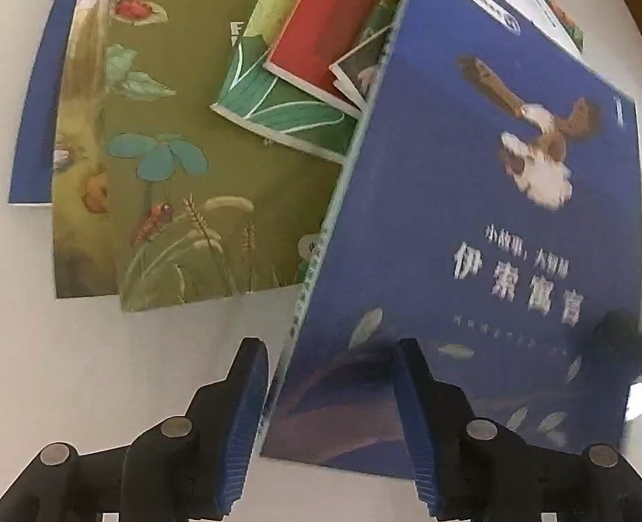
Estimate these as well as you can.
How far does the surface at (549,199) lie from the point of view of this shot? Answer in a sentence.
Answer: The picture puts the surface at (549,199) at a depth of 14.8 centimeters.
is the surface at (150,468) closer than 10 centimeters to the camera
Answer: yes
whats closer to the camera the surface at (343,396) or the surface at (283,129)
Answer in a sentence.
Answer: Of the surface at (343,396) and the surface at (283,129), the one in front from the camera's view is the surface at (343,396).
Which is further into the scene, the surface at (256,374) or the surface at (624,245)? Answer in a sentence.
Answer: Between the surface at (256,374) and the surface at (624,245), the greater distance from the camera belongs to the surface at (624,245).
